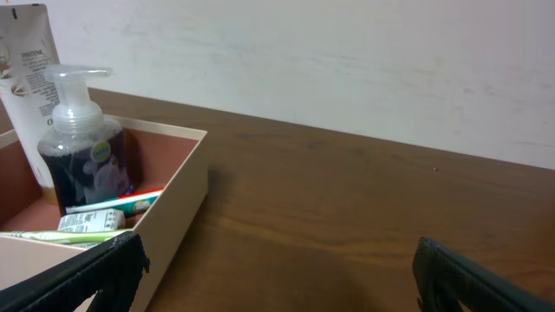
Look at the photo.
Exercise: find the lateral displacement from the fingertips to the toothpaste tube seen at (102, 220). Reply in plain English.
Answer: To line the gripper up with the toothpaste tube seen at (102, 220), it needs to move 17.1 centimetres left.
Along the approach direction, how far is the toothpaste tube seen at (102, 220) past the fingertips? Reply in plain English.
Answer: The axial distance from the jaws to the toothpaste tube seen at (102, 220) is 15.1 centimetres.
